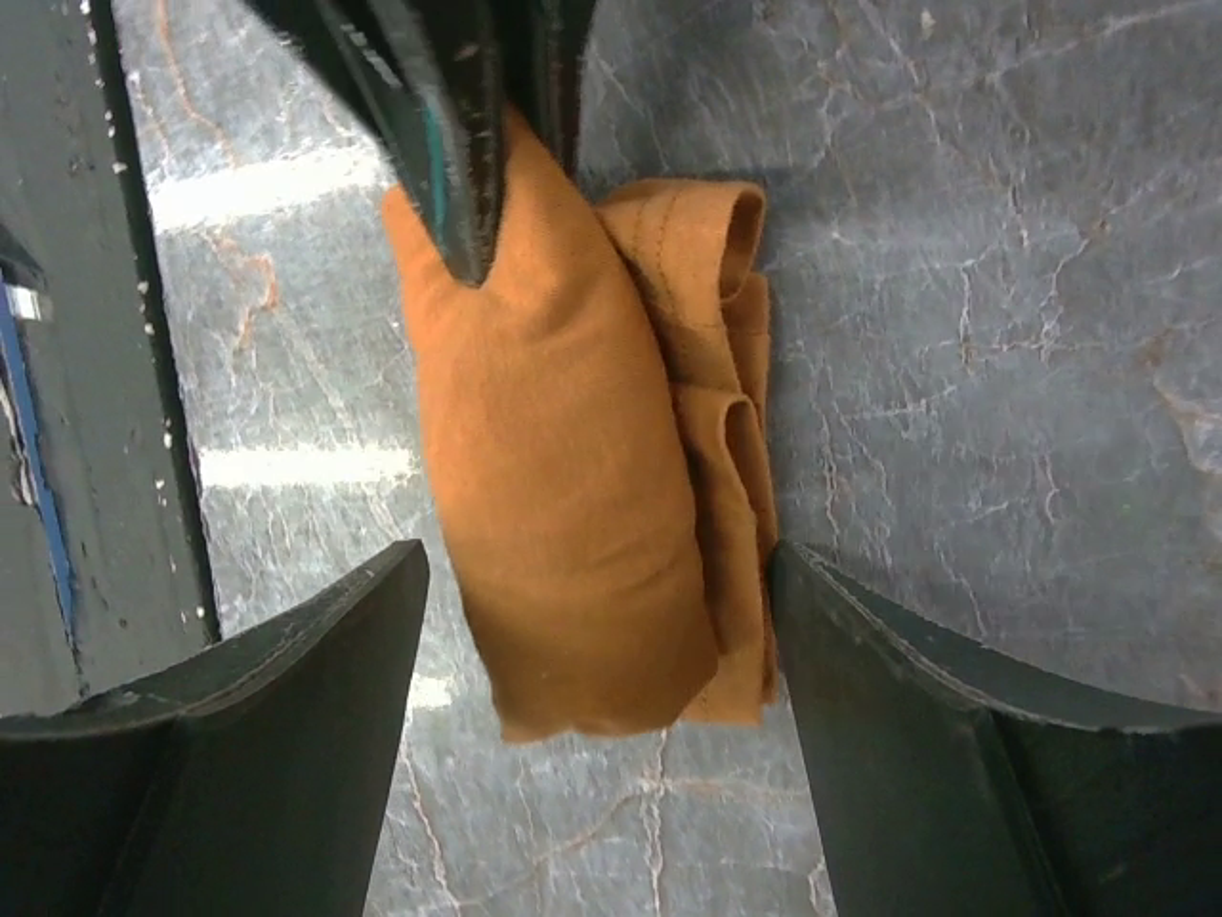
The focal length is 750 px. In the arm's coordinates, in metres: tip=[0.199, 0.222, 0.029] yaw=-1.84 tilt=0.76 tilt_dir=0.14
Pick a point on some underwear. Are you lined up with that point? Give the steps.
Underwear: at (573, 440)
Going straight down, the gripper lands at: (597, 564)
Gap right in the picture ≈ 0.005 m, after correcting for the viewing angle (in raw pixels, the point is left of the landing spot)
Gap up in the picture ≈ 0.028 m
Picture right, in the arm's axes = (cos(yaw), sin(yaw)) = (cos(-1.84), sin(-1.84)) = (-0.266, -0.964)
Picture up, in the arm's axes = (-sin(yaw), cos(yaw)) = (0.964, -0.266)
Move = gap right × picture right + gap up × picture up = 0.005 × (-0.266, -0.964) + 0.028 × (0.964, -0.266) = (0.026, -0.012) m
Goal = tip + move = (0.199, 0.222) + (0.026, -0.012) = (0.225, 0.210) m
Length of the move = √(0.026² + (-0.012)²) = 0.029 m
Lined up (within 0.02 m)? 0.029 ≥ 0.02, so no
